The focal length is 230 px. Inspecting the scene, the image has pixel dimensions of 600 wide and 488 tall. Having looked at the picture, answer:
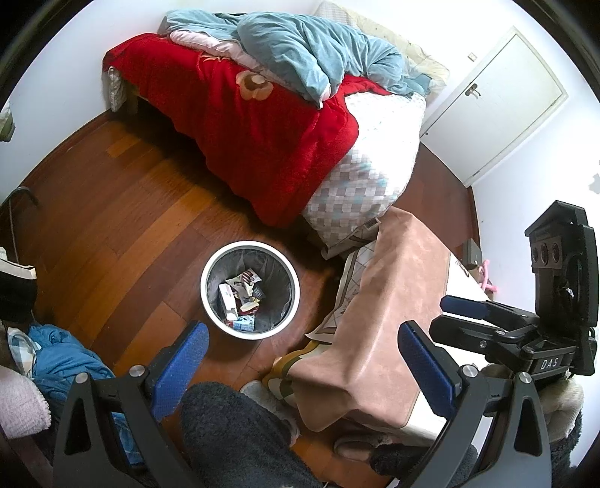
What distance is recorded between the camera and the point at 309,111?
22.03 inches

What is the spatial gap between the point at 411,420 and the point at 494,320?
37.6cm

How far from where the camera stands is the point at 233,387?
2.140 ft

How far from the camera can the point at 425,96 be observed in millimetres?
1555

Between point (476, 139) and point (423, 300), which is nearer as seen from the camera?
point (423, 300)

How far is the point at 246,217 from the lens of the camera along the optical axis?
0.93 metres

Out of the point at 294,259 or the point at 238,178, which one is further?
the point at 294,259

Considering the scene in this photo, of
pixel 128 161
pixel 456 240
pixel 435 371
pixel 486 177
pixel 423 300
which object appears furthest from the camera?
pixel 486 177

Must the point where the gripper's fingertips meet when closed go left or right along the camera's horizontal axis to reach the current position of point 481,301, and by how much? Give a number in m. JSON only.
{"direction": "right", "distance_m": 0.188}

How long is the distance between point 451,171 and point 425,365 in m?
2.96

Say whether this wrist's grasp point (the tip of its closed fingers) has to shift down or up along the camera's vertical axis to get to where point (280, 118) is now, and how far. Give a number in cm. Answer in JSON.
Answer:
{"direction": "up", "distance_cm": 43.2}

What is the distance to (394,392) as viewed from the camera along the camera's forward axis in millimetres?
388

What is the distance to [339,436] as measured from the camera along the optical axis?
689mm

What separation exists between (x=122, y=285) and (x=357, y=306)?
77.5 cm

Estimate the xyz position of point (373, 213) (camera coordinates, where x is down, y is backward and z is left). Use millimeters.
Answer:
(-124, -659, -215)

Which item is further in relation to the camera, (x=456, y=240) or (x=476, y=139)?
(x=476, y=139)

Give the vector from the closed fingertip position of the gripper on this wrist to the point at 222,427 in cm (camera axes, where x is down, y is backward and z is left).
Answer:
(22.0, -12.5, 11.6)

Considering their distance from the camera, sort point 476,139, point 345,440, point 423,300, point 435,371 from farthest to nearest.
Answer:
point 476,139
point 345,440
point 423,300
point 435,371

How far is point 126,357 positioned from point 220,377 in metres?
0.34

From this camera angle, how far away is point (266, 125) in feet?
2.00

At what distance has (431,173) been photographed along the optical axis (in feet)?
6.22

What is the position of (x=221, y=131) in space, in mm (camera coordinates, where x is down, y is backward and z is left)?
(-418, -671, 274)

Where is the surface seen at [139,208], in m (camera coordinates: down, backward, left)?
(-0.191, -0.758, 0.663)

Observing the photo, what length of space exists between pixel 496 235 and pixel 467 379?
2.14 meters

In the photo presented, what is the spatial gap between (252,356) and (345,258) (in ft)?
1.80

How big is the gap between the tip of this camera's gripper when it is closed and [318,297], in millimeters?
792

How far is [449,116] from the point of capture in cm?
176.3
